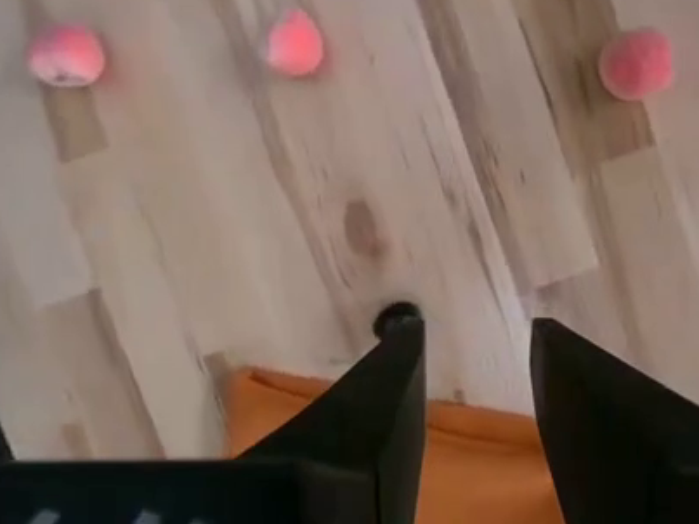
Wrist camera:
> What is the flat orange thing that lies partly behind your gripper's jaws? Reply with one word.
Cloth
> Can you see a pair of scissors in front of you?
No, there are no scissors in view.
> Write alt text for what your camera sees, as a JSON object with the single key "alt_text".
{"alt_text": "A robot's black gripper over a wood-patterned surface with three fuzzy pinkish balls, a small dark round object and a piece of orange fabric."}
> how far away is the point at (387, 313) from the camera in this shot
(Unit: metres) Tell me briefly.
About 0.30 m.
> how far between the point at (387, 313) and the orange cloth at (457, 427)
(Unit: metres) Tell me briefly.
It comes to 0.07 m.
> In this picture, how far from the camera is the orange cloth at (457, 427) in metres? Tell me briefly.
Roughly 0.30 m from the viewpoint.
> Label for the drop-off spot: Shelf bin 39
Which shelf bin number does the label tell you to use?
The label says to use shelf bin 39.
